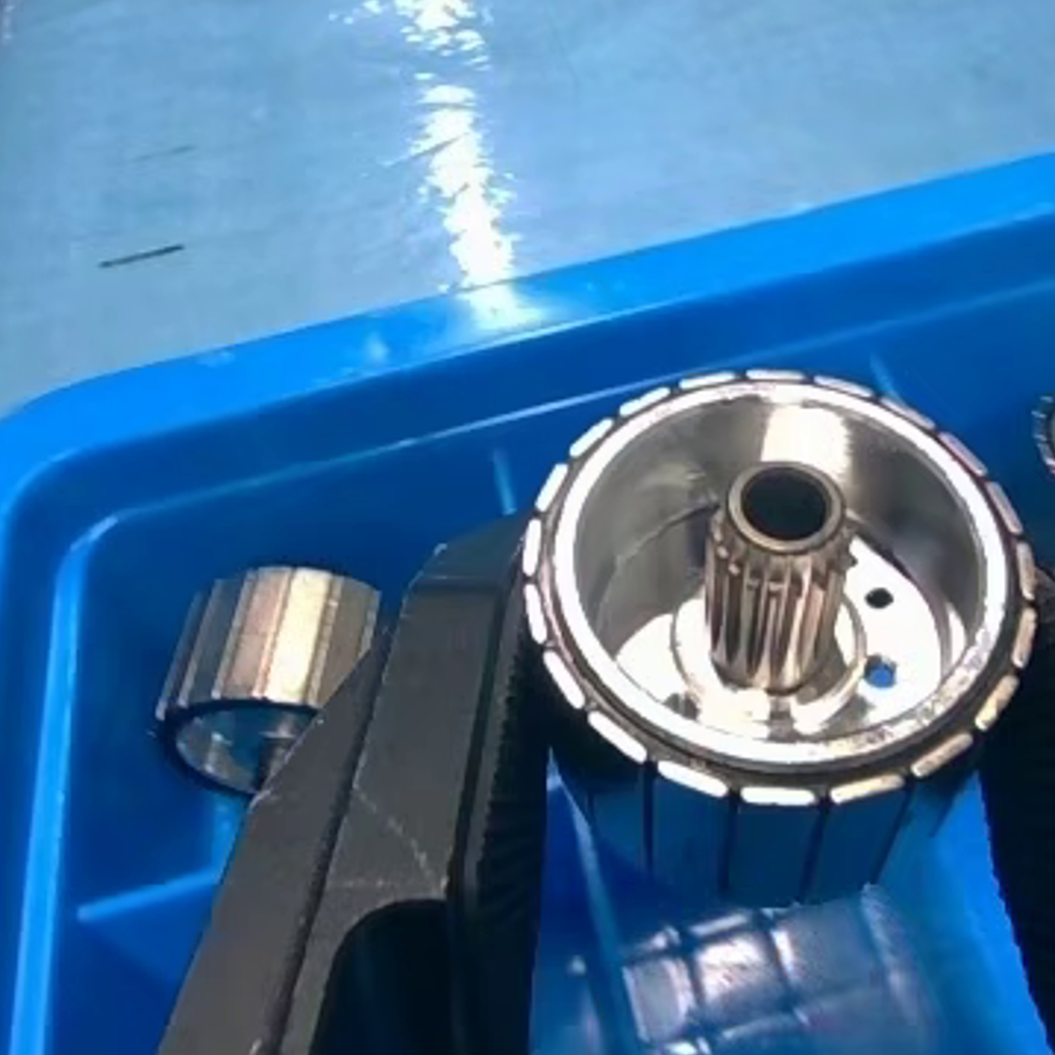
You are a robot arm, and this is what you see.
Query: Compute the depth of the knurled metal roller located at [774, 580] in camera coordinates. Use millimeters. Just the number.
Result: 80
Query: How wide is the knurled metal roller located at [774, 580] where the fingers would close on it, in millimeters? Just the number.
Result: 34
